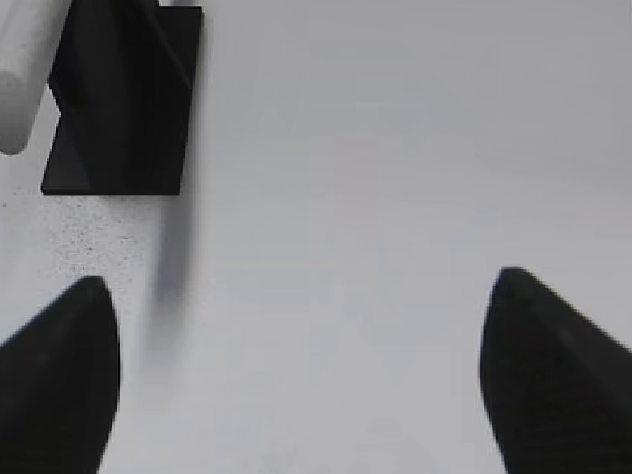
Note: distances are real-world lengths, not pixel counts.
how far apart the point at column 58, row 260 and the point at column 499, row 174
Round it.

25 cm

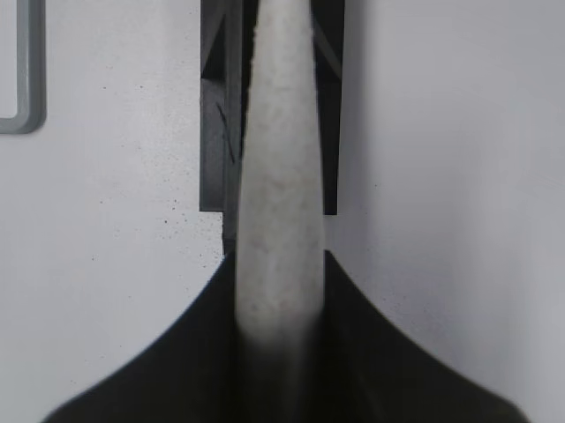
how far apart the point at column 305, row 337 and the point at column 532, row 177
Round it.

22 cm

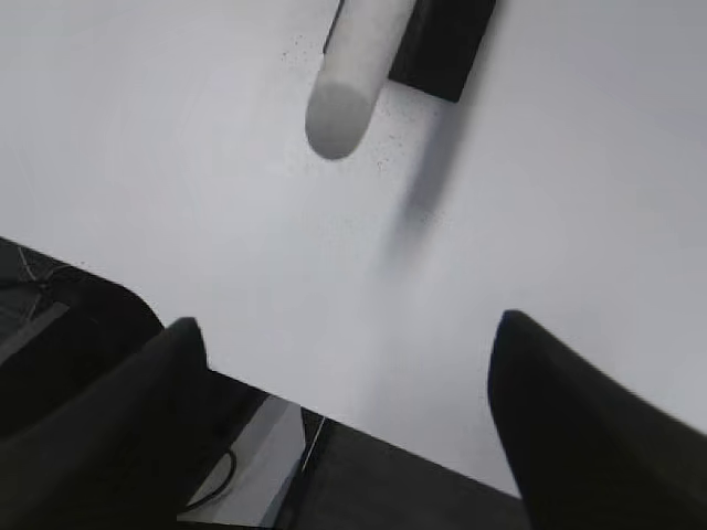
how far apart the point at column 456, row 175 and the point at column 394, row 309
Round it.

8 cm

